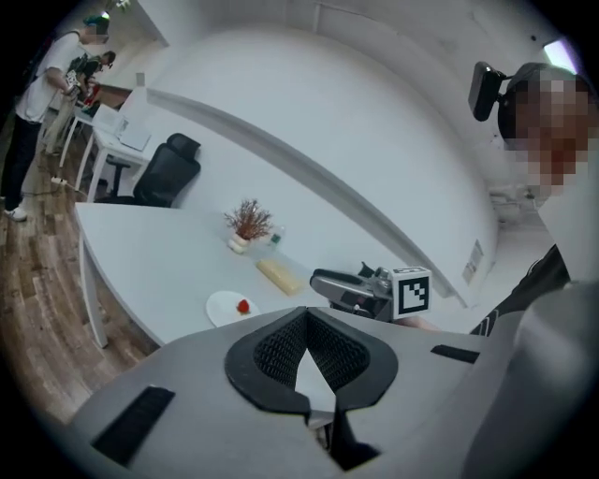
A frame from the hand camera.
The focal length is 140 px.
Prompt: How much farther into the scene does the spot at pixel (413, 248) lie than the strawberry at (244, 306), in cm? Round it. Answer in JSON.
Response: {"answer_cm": 81}

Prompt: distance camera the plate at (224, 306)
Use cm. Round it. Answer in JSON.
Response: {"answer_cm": 32}

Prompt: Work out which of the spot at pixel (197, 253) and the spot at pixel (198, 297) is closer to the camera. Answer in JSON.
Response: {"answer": "spot at pixel (198, 297)"}

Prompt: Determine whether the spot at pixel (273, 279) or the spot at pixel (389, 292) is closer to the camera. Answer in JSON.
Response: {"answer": "spot at pixel (389, 292)"}

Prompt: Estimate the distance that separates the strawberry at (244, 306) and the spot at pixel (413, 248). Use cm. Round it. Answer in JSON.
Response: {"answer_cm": 147}

